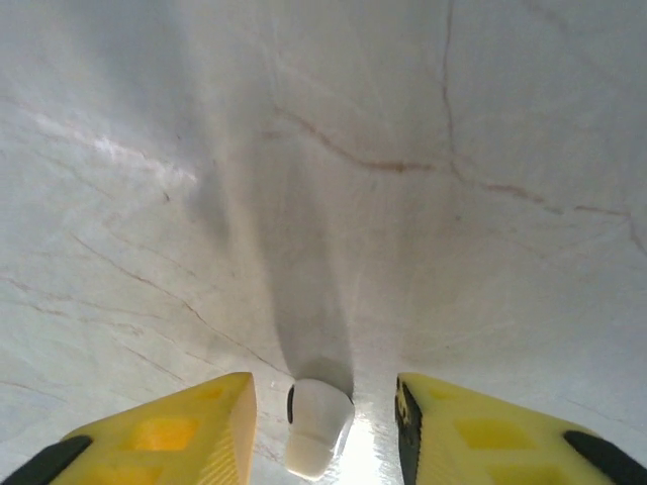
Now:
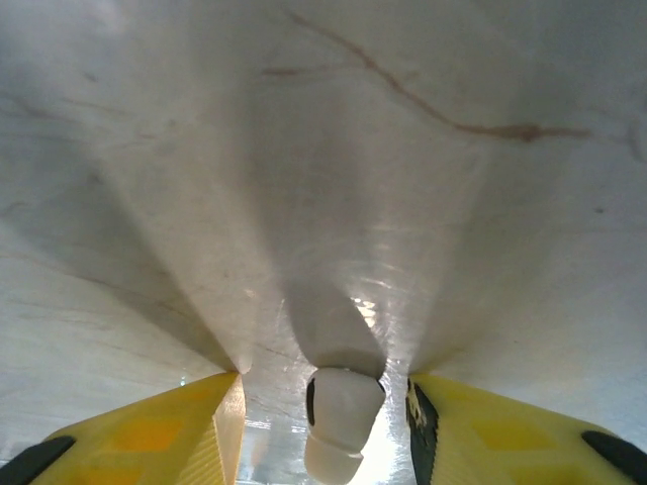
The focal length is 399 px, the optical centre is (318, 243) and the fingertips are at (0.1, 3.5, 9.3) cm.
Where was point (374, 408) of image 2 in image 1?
[343, 413]
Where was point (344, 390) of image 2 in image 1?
[319, 393]
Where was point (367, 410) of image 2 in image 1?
[337, 412]
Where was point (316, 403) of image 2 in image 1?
[295, 405]
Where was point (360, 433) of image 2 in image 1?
[333, 432]
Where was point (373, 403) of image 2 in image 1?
[342, 407]
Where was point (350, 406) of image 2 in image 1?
[324, 407]
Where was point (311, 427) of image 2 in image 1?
[290, 427]
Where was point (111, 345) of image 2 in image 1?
[139, 351]
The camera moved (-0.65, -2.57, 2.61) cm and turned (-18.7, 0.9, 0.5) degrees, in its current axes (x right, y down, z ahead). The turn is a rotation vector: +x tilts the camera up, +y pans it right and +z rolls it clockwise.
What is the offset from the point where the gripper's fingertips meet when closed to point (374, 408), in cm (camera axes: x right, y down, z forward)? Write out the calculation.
Same point in image 1: (343, 413)
Lens distortion: small
Corrected for the turn = (343, 413) rotated by (18.7, -0.9, -0.5) degrees = (336, 273)
Parallax in y = 273 − 408 = -135 px
Pixels from centre = 273 − 243 = 30 px
Depth = (focal length × move down − pixels from centre × move ahead) / parallax = (399 × (-2.57) − 30 × 2.61) / (-135) = (-1025.43 − 78.3) / (-135) = -1103.73 / (-135) = 8.2 cm
Right of the camera = (x − centre x) × depth / focal length = (374 − 318) × 8.2 / 399 = 1.2 cm
Down from the camera = (y − centre y) × depth / focal length = (408 − 243) × 8.2 / 399 = 3.4 cm
From the fingertips = (right, down, depth) − fingertips = (1.2, 3.4, 8.2) − (0.1, 3.5, 9.3) = (1.1, -0.1, -1.1) cm
Would closing now pinch that exact spot? yes
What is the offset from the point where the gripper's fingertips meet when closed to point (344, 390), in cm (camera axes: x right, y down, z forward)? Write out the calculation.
Same point in image 1: (319, 393)
Lens distortion: small
Corrected for the turn = (319, 393) rotated by (18.7, -0.9, -0.5) degrees = (313, 256)
Parallax in y = 256 − 390 = -134 px
Pixels from centre = 256 − 243 = 13 px
Depth = (focal length × move down − pixels from centre × move ahead) / parallax = (399 × (-2.57) − 13 × 2.61) / (-134) = (-1025.43 − 33.93) / (-134) = -1059.36 / (-134) = 7.9 cm
Right of the camera = (x − centre x) × depth / focal length = (344 − 318) × 7.9 / 399 = 0.5 cm
Down from the camera = (y − centre y) × depth / focal length = (390 − 243) × 7.9 / 399 = 2.9 cm
From the fingertips = (right, down, depth) − fingertips = (0.5, 2.9, 7.9) − (0.1, 3.5, 9.3) = (0.4, -0.6, -1.4) cm
Would closing now pinch that exact spot? maybe
